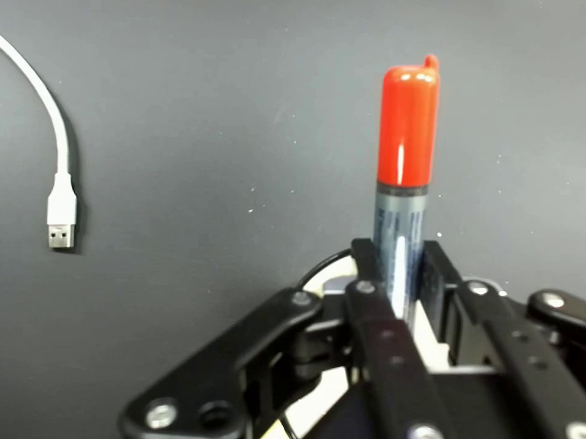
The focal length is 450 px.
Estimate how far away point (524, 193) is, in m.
0.310
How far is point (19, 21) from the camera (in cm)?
26.1
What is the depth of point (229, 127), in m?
0.274
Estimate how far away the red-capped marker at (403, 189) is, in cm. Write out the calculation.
Actual span: about 1.6 cm
Edges: (377, 187), (426, 191)
Span in pixels = sqrt((426 - 377)^2 + (191 - 187)^2) = 49 px
Distance from the camera = focal length * actual span / span in pixels = 450 * 1.6 / 49 = 14.7 cm
